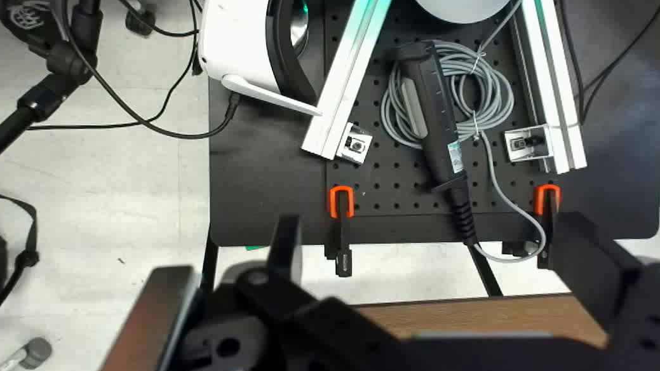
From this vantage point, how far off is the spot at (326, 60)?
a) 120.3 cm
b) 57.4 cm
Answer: b)
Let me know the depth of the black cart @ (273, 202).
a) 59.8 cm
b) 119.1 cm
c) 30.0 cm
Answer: a)
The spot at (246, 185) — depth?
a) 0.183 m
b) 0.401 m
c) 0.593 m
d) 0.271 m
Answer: c)
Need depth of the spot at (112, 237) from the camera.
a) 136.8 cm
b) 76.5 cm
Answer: a)
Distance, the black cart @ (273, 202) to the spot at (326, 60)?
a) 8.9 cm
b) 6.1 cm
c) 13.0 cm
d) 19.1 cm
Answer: d)
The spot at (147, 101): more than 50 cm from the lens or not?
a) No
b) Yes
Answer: b)
